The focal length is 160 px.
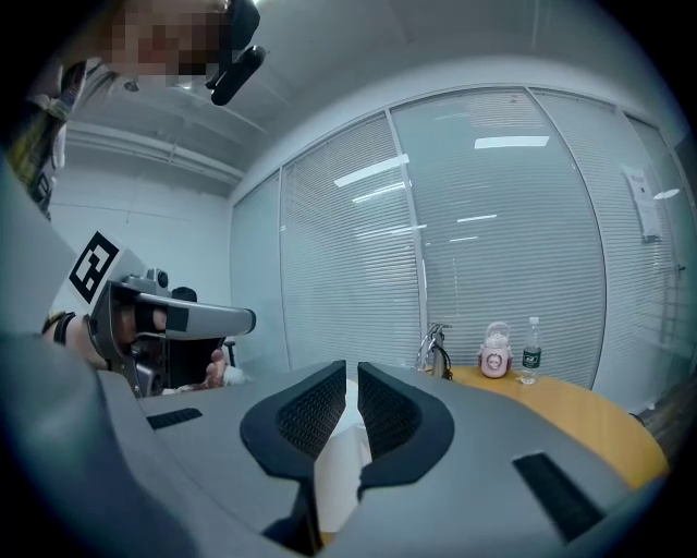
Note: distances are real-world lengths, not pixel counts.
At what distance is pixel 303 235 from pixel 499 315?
1.256m

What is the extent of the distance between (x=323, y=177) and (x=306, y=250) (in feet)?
1.814

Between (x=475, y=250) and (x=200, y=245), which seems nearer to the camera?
(x=475, y=250)

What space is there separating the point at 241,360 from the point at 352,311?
1710 millimetres

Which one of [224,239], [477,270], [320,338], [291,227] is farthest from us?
[224,239]

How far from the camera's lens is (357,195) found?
0.952 metres

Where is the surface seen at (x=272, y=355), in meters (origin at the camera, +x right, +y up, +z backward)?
(-0.703, -0.698, -1.337)

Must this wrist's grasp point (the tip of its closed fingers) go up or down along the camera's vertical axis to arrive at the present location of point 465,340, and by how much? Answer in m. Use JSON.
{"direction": "down", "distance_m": 0.237}

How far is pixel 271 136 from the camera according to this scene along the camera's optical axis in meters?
1.481

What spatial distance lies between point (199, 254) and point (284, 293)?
4.548 ft

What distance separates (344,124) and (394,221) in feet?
2.990

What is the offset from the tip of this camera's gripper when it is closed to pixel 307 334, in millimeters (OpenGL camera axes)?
(-299, -342, -1020)

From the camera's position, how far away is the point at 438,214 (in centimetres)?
73.0

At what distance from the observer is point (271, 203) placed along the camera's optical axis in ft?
4.483

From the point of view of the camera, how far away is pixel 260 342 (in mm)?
1424

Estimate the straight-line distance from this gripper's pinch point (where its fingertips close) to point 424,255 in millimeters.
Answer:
777

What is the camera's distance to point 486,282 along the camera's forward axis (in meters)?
0.619

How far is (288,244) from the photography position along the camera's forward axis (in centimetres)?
123.7

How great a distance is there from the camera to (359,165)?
3.109 ft

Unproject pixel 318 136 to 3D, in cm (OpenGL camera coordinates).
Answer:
(-26.6, 118.6, -111.4)

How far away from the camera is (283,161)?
129.1cm

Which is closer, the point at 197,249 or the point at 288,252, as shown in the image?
the point at 288,252

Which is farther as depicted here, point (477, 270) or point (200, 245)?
point (200, 245)

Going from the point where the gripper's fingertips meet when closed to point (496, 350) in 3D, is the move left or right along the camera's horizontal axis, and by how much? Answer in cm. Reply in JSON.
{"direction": "right", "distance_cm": 49.3}

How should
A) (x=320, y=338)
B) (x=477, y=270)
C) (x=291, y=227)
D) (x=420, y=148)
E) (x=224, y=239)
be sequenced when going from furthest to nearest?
(x=224, y=239)
(x=291, y=227)
(x=320, y=338)
(x=420, y=148)
(x=477, y=270)

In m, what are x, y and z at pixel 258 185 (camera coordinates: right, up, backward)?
(-0.987, 1.001, -1.504)

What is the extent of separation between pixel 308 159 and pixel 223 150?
1.803 m
